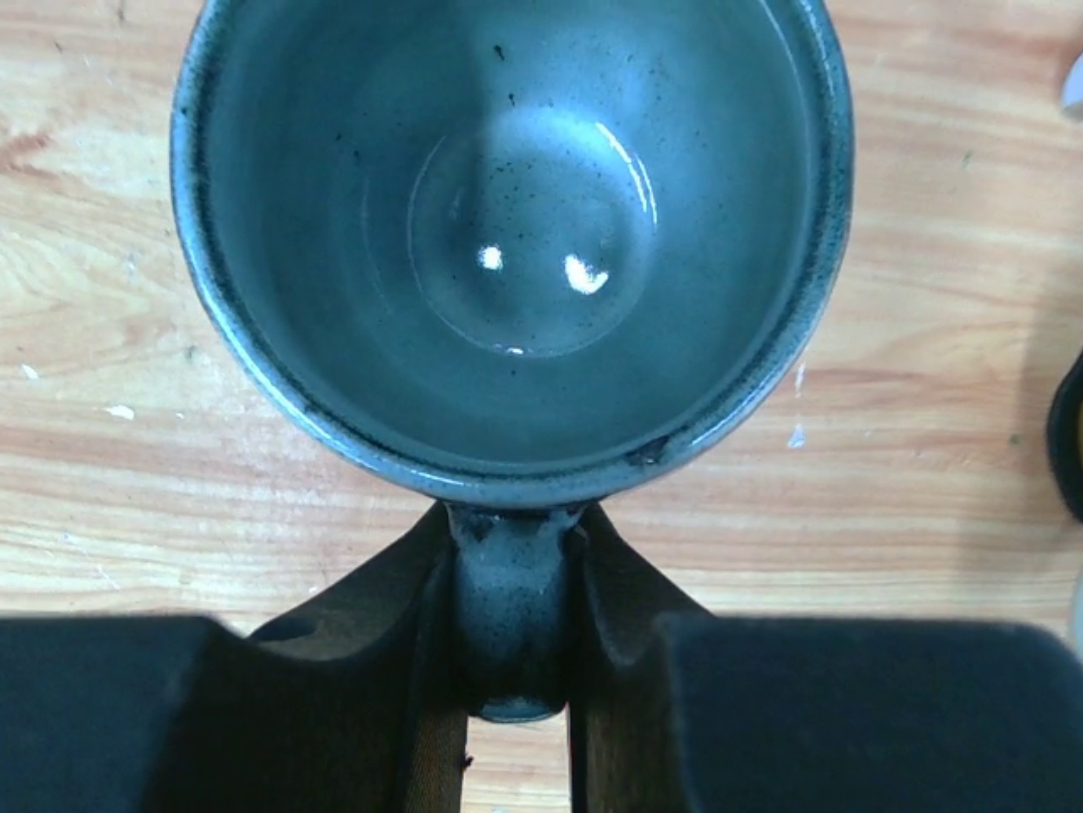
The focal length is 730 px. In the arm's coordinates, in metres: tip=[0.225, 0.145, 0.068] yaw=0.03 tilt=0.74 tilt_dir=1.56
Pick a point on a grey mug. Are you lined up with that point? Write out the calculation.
Grey mug: pixel (511, 222)
Going straight down, the gripper lands at: (524, 497)
Offset right in the image ≈ -0.002 m
Offset up in the image ≈ 0.054 m
Image right, in the arm's axes = (cos(yaw), sin(yaw)) = (cos(0.03), sin(0.03)) = (1.000, 0.030)
Image up, in the arm's axes = (-sin(yaw), cos(yaw)) = (-0.030, 1.000)
Move = offset right · image right + offset up · image up = -0.002 · (1.000, 0.030) + 0.054 · (-0.030, 1.000) = (-0.004, 0.054) m
New position = tip + move = (0.225, 0.145) + (-0.004, 0.054) = (0.221, 0.199) m
Distance to move = √((-0.004)² + 0.054²) = 0.054 m
Lined up (within 0.02 m)? 0.054 ≥ 0.02, so no
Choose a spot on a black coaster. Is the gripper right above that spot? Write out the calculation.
Black coaster: pixel (1070, 424)
Going straight down, the gripper lands at: (524, 497)
Offset right in the image ≈ 0.157 m
Offset up in the image ≈ 0.005 m
Image right, in the arm's axes = (cos(yaw), sin(yaw)) = (cos(0.03), sin(0.03)) = (1.000, 0.030)
Image up, in the arm's axes = (-sin(yaw), cos(yaw)) = (-0.030, 1.000)
Move = offset right · image right + offset up · image up = 0.157 · (1.000, 0.030) + 0.005 · (-0.030, 1.000) = (0.157, 0.010) m
New position = tip + move = (0.225, 0.145) + (0.157, 0.010) = (0.382, 0.155) m
Distance to move = √(0.157² + 0.010²) = 0.157 m
Lined up (within 0.02 m)? 0.157 ≥ 0.02, so no
